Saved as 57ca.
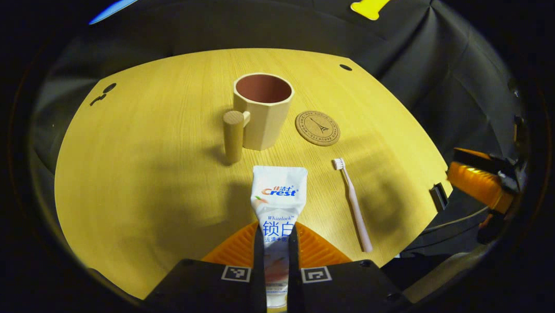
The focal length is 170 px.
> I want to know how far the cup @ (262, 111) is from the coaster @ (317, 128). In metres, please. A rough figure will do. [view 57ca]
0.16 meters.
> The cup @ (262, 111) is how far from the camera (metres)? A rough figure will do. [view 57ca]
0.17 meters.
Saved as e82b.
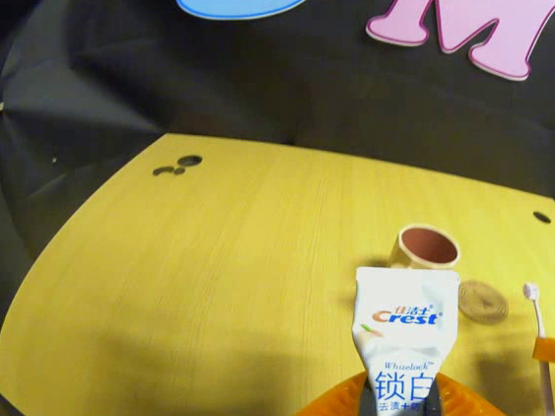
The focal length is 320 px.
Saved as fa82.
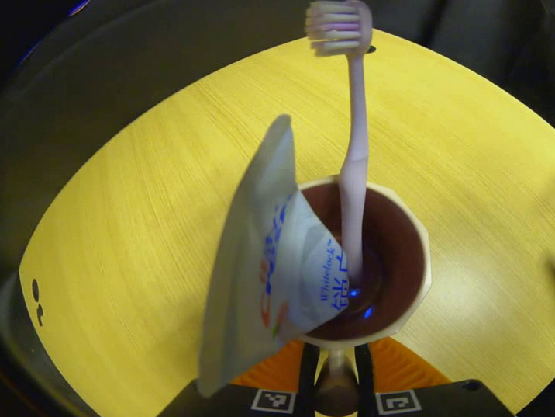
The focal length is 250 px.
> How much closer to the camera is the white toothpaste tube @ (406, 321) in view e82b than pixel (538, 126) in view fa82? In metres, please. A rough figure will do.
0.09 meters.
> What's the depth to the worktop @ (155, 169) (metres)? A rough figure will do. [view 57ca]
0.20 meters.
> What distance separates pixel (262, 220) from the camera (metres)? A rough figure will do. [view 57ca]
0.12 meters.
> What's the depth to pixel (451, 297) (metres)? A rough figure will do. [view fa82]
0.16 meters.
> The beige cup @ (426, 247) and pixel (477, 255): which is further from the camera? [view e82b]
Pixel (477, 255).
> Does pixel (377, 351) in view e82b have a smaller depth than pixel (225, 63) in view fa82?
Yes.
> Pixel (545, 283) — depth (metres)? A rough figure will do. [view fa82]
0.13 meters.
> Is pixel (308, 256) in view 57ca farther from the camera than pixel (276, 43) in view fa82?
No.
